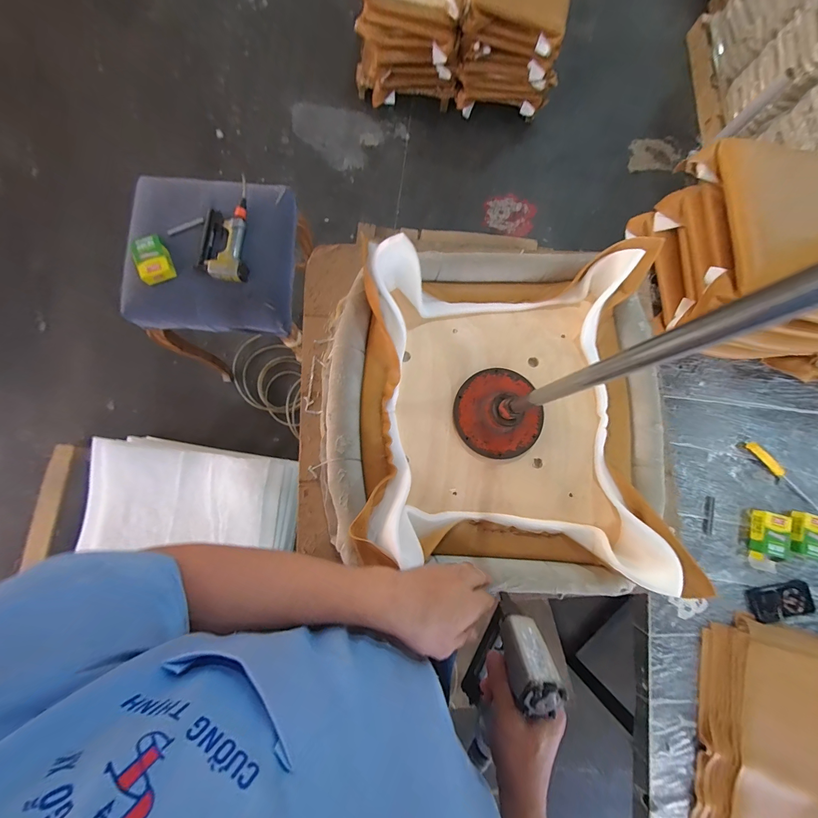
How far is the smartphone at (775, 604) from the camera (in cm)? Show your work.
Opposite edges: (747, 608), (812, 595)
Actual span across the view ≈ 17.6 cm
Span in pixels = √((812 − 747)² + (608 − 595)²) = 66 px
Focal length ≈ 340 px
Depth = focal length × actual span ÷ span in pixels = 340 × 17.6 ÷ 66 = 90.7 cm
